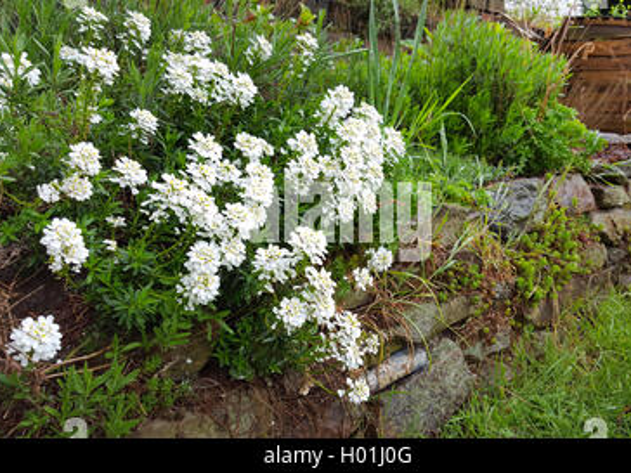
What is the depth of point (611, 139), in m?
4.371
